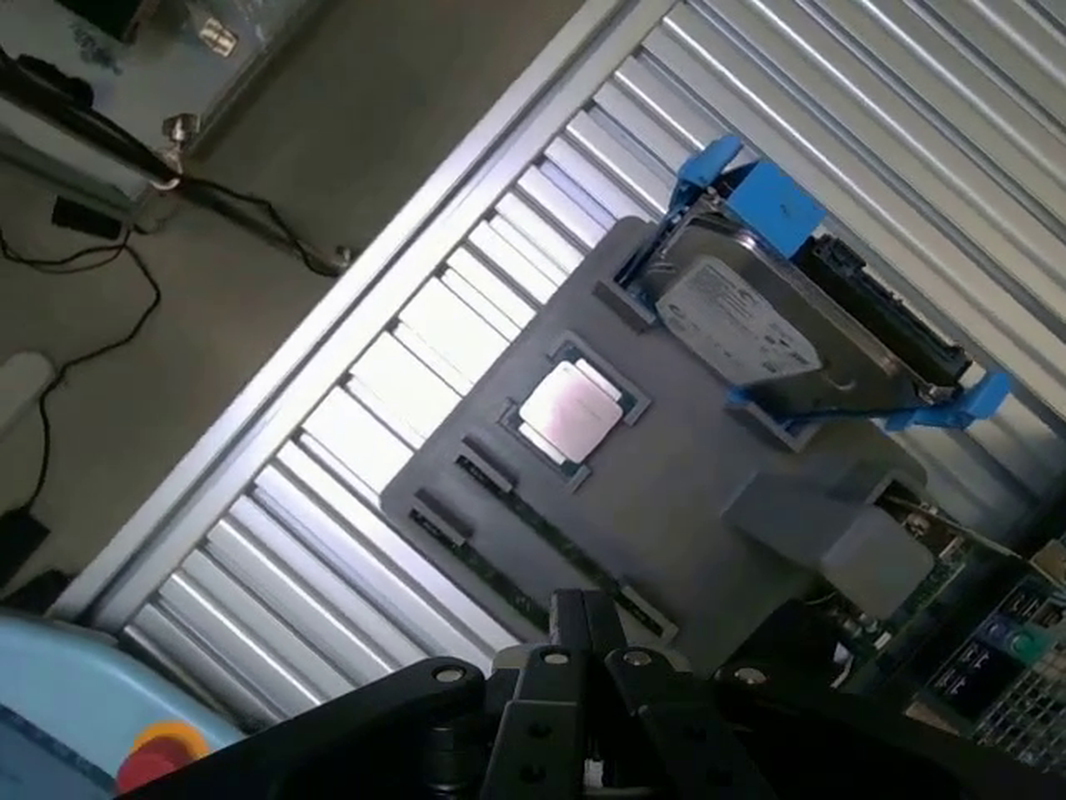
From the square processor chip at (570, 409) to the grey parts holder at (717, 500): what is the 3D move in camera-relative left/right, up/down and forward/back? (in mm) 78 mm right, 48 mm down, 13 mm forward
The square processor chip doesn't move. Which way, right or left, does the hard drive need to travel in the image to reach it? left
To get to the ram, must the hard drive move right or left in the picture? left
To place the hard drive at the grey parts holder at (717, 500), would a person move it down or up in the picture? down
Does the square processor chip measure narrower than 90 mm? yes
